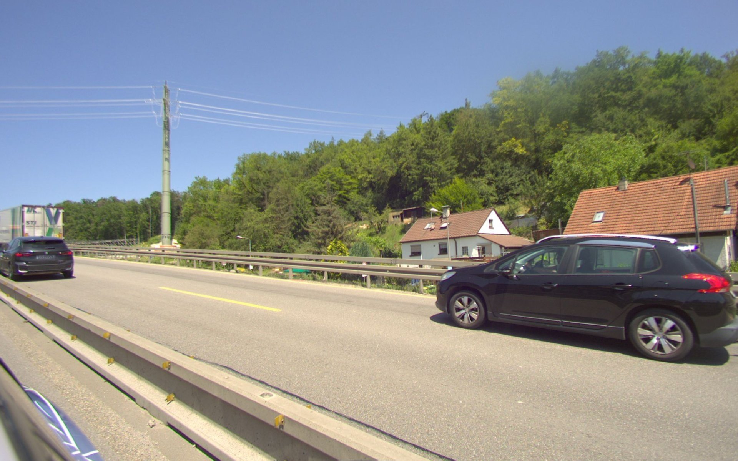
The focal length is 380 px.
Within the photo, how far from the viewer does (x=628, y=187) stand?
1232 inches

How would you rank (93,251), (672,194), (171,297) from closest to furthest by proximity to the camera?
(171,297), (672,194), (93,251)

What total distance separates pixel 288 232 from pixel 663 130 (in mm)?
61561

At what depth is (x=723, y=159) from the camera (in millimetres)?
36896

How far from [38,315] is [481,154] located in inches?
2794

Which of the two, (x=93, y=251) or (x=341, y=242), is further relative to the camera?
(x=341, y=242)

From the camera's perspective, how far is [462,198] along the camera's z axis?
53341mm

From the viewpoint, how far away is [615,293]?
482 centimetres

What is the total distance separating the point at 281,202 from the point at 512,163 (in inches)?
1739

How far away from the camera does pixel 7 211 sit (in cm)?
3216

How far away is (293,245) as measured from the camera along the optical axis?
7654cm

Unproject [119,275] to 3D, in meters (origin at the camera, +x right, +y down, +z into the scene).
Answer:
(-10.22, 1.88, 16.08)

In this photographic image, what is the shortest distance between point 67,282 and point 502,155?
67.8 m

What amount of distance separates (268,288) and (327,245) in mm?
32797

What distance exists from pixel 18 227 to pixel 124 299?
93.7 ft

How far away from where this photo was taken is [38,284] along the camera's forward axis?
1299cm

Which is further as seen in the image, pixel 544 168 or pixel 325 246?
pixel 544 168

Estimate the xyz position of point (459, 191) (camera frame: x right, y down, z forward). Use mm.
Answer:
(13287, -5012, 52940)

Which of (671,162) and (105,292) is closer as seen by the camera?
(105,292)

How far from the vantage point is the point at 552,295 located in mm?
5677

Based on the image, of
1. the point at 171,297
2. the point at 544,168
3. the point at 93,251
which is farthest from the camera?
the point at 544,168

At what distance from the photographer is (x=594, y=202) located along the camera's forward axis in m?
32.5

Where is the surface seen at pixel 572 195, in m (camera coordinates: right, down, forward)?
(22.87, -3.61, 41.93)
